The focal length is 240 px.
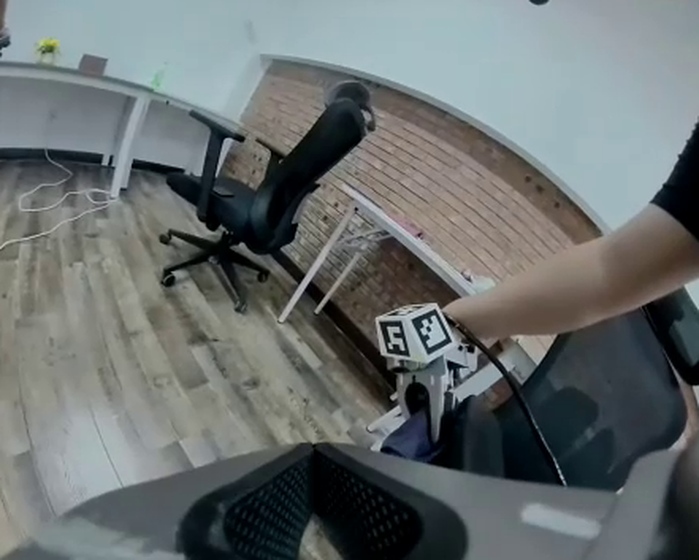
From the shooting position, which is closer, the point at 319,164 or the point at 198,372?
the point at 198,372

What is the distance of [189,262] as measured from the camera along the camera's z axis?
955 millimetres

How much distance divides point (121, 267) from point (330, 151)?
1.022 meters

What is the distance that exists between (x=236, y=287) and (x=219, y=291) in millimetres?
133

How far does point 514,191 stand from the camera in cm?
111.8

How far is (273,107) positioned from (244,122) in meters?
0.349

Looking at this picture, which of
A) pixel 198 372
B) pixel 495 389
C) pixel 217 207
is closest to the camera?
pixel 198 372

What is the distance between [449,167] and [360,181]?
0.514 m

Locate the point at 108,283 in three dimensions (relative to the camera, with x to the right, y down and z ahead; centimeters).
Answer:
(-96.6, -3.6, 68.6)

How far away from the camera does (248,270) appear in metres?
1.414

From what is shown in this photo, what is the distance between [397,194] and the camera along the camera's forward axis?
138.5 cm

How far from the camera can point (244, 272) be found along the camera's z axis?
54.49 inches

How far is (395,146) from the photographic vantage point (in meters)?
1.377

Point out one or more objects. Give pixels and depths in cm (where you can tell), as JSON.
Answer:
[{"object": "chair", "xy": [519, 419], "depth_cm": 40.1}, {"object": "cloth", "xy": [425, 425], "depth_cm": 28.7}, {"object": "white desk", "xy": [76, 83]}]

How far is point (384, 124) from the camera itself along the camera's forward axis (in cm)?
140.1

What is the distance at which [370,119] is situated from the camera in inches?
35.65

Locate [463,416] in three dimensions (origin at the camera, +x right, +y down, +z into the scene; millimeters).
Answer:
(153, 167, 266)

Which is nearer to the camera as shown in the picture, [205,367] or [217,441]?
[217,441]
